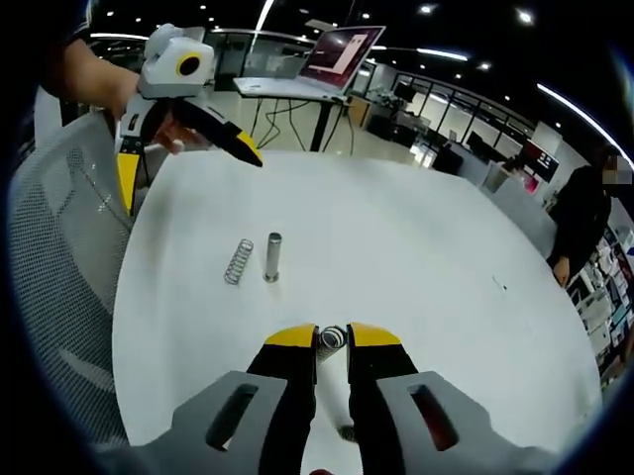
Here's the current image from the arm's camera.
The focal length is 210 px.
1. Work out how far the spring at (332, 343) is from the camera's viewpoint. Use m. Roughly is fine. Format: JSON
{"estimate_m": 0.12}
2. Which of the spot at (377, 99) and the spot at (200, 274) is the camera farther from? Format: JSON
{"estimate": "spot at (377, 99)"}
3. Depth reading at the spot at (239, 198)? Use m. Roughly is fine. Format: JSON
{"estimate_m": 0.29}
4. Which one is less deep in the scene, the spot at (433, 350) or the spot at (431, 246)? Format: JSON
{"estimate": "spot at (433, 350)"}
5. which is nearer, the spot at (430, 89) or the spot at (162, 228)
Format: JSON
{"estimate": "spot at (162, 228)"}
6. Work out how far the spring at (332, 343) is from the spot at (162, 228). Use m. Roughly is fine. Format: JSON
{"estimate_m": 0.24}
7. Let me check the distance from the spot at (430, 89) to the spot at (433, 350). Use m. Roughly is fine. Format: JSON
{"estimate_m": 6.44}
